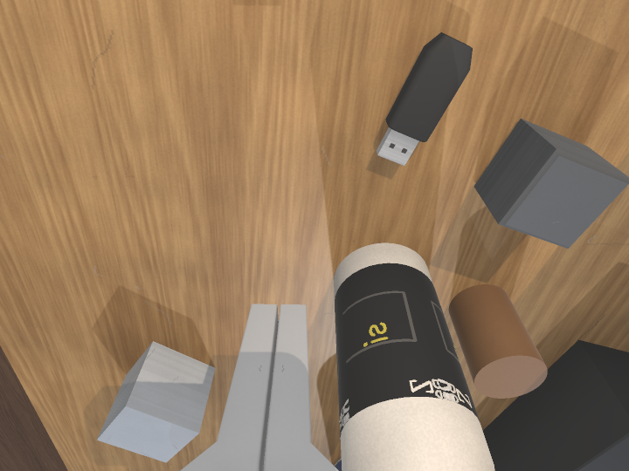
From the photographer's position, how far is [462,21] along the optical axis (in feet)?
0.447

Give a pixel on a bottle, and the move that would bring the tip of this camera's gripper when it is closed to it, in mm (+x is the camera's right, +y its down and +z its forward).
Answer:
(400, 370), offset (38, 18, 16)

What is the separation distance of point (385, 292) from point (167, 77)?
0.116 m

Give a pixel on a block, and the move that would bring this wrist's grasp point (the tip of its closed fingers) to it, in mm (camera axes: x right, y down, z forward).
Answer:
(548, 185), offset (88, -44, 19)

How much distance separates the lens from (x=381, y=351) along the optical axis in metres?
0.142

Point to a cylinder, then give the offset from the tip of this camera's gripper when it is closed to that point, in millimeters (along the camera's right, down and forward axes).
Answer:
[495,343], offset (89, 20, 59)

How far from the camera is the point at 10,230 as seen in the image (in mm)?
188

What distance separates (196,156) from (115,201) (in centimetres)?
4.4

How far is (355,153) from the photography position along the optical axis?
16.4 centimetres

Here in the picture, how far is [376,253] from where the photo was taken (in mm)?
185

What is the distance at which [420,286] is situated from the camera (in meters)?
0.170

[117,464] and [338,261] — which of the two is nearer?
[338,261]

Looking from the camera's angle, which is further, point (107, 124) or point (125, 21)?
point (107, 124)

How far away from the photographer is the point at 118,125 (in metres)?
0.158

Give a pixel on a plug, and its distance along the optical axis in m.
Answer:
(425,96), 0.141 m

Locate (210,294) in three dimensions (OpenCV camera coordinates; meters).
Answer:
(-0.054, 0.031, 0.211)

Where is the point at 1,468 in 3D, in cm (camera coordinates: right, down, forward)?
(-134.8, 100.6, 175.1)

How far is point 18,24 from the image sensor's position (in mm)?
138

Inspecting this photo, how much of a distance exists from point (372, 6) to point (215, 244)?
11.9 centimetres

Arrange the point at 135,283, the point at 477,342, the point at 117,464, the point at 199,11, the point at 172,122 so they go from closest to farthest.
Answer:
the point at 199,11 < the point at 172,122 < the point at 477,342 < the point at 135,283 < the point at 117,464

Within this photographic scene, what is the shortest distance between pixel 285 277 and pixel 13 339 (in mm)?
165
